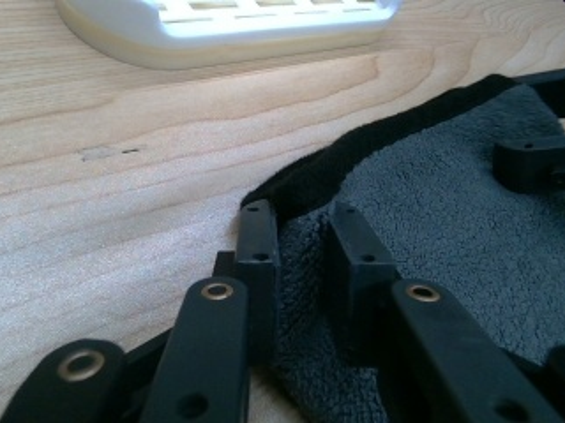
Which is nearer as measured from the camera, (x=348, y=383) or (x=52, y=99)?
(x=348, y=383)

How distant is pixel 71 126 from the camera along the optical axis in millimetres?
112

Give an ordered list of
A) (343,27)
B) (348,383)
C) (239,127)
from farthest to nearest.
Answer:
(343,27), (239,127), (348,383)

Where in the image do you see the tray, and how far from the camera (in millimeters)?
(230, 27), 143 millimeters

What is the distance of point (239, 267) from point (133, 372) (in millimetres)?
26

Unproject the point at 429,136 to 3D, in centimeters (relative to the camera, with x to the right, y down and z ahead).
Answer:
(6.1, -3.1, 16.2)

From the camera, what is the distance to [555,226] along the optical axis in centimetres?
15.7

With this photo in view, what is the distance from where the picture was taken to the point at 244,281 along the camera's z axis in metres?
0.073

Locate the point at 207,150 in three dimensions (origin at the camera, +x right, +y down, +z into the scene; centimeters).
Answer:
(-2.5, -2.0, 12.7)

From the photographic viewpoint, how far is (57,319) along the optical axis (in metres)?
0.085

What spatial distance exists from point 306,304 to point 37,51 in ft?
0.386

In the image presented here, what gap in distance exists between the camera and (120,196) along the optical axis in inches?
4.21

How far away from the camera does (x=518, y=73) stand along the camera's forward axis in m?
0.258

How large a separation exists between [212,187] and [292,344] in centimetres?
5.7

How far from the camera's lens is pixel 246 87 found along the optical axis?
151 millimetres

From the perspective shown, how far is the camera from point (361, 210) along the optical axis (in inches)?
4.72

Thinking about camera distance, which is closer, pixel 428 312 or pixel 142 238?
pixel 428 312

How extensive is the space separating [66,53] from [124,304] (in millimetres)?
89
